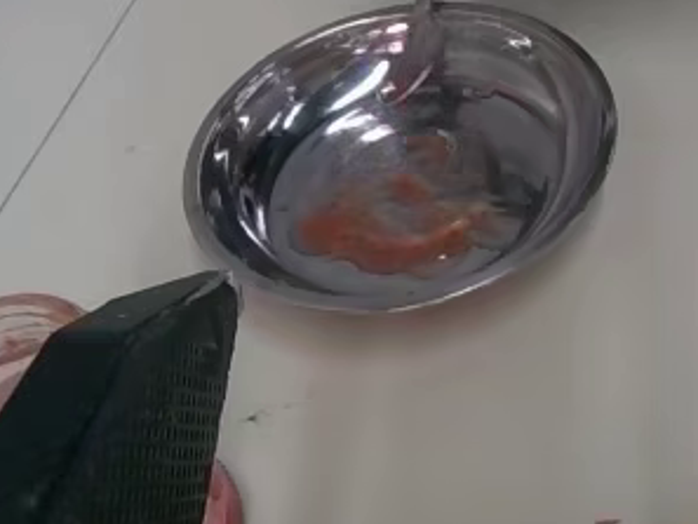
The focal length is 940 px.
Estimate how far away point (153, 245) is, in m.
0.320
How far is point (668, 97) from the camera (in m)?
0.327
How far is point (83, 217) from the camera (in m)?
0.336
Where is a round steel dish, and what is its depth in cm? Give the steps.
Pixel: (337, 198)
Opposite edges: (191, 227), (610, 87)
Apparent span = √((610 - 191)² + (227 - 87)²) = 442 px
Real span ≈ 13.9 cm
Distance = focal length · real span / apparent span = 940 · 13.9 / 442 = 29.6 cm
